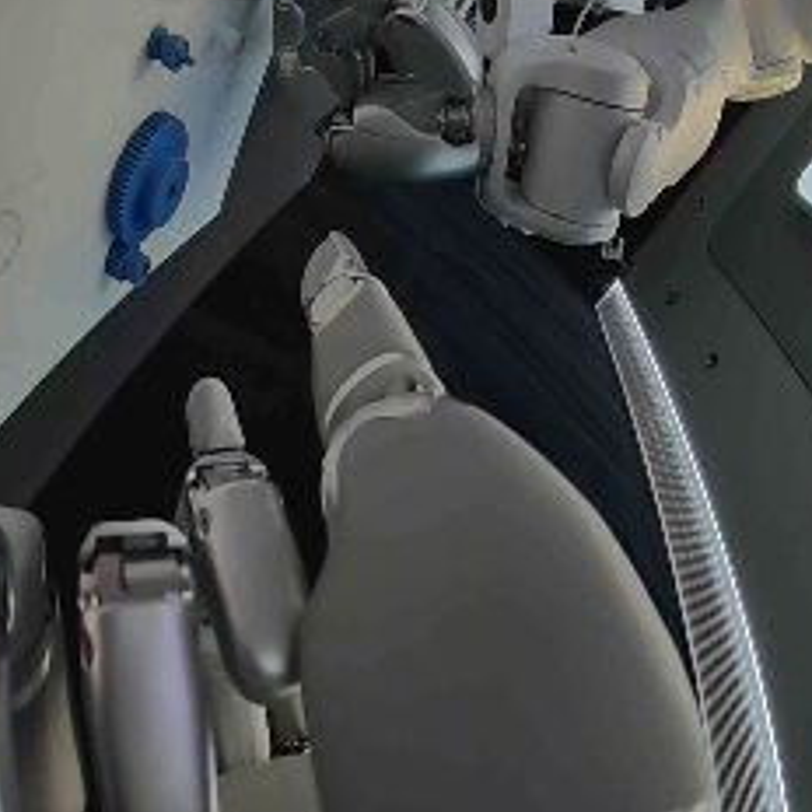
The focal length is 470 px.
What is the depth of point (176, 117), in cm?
22.9
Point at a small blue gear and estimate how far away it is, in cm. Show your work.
Location: (148, 180)
Endpoints: (105, 272), (177, 121)
Apparent size = sqrt((177 - 105)^2 + (272 - 121)^2) = 167 px
Real size: about 7.8 cm
Distance = focal length * real size / apparent size = 470 * 7.8 / 167 = 22.0 cm
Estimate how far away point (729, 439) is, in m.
1.53
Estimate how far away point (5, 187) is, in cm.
13.3
